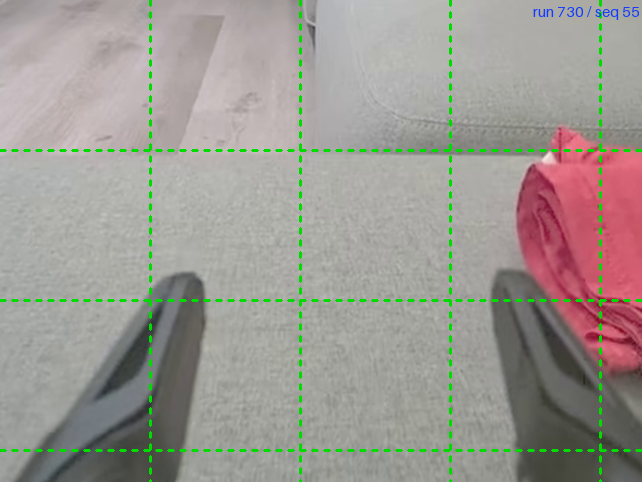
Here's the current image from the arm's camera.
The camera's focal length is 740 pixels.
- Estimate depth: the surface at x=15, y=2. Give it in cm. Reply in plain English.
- Roughly 237.2 centimeters.
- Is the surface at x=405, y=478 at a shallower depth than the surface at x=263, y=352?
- yes
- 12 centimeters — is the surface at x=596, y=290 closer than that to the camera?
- no
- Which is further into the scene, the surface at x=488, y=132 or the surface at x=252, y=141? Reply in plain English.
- The surface at x=252, y=141 is the farther one.
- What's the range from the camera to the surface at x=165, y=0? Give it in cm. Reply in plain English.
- The camera is 246.4 centimeters from the surface at x=165, y=0.
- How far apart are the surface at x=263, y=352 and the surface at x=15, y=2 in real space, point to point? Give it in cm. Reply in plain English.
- approx 246.0 centimeters
